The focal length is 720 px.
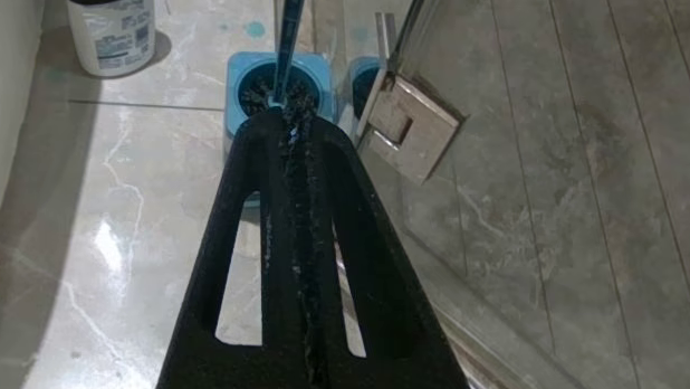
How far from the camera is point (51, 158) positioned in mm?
757

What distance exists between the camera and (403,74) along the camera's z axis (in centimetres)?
47.9

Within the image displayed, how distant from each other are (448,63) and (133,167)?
42.6 centimetres

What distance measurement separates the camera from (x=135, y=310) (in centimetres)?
69.6

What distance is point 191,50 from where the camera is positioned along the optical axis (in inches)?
33.28

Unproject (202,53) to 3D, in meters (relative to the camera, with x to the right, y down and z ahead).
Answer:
(-0.171, -0.170, 0.846)

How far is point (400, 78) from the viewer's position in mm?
483

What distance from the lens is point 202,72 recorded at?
83.3 centimetres

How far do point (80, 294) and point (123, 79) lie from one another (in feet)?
0.86

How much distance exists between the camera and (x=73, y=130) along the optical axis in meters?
0.78

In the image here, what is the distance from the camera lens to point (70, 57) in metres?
0.82

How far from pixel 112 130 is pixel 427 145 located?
1.382 feet

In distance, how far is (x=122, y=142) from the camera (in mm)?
777

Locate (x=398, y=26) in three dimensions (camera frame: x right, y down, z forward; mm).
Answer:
(33, -110, 479)

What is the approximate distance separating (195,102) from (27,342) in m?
0.32

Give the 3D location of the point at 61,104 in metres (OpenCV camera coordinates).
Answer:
(-0.325, -0.104, 0.788)
